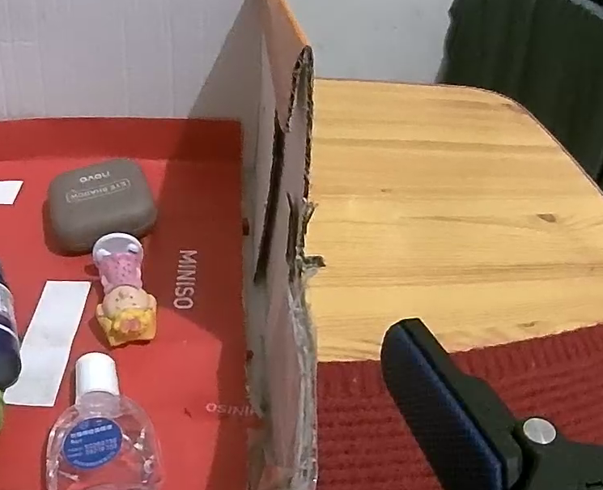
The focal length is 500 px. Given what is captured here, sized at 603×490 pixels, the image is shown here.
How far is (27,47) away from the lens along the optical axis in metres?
0.21

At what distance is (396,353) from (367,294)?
0.11 metres

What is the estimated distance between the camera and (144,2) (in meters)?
0.21

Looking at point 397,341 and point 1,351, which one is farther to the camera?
point 1,351

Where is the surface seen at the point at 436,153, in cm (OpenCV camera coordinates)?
(9.3, -5.8, 32.6)

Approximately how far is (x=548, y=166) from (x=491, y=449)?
1.020 feet

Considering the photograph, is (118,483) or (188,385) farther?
(188,385)

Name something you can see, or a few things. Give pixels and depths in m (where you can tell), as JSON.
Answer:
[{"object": "grey case", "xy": [100, 204], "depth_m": 0.206}, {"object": "pink figurine", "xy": [125, 291], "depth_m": 0.168}, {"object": "clear eye-drop bottle", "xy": [99, 445]}]

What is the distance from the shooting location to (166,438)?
145 millimetres

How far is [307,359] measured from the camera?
121 mm

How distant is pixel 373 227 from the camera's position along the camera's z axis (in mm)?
260

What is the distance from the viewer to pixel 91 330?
17.7 cm

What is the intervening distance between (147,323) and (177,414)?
3.4 cm

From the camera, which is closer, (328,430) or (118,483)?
(118,483)

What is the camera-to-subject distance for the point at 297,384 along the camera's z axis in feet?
0.39

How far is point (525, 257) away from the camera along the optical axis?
0.834ft

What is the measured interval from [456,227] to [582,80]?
64.8 cm

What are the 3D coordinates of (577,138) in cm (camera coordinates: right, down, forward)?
(48.2, -15.7, 74.8)
